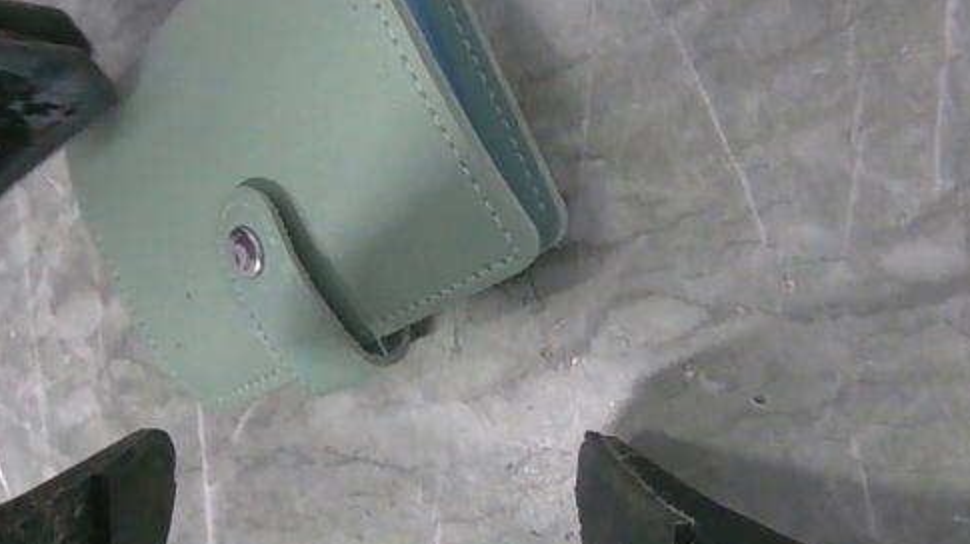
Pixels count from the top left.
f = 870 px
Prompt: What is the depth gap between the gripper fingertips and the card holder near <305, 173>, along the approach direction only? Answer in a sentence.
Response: Projected onto the approach axis, the distance from the fingertips to the card holder near <305, 173> comes to 0.040 m.

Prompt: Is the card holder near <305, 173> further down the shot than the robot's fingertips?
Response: No.

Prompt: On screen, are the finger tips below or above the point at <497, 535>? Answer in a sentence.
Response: The finger tips appear above the point at <497, 535> in the picture.

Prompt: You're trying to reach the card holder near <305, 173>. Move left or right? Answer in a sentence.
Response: With the gripper as reference, the card holder near <305, 173> sits to the left.

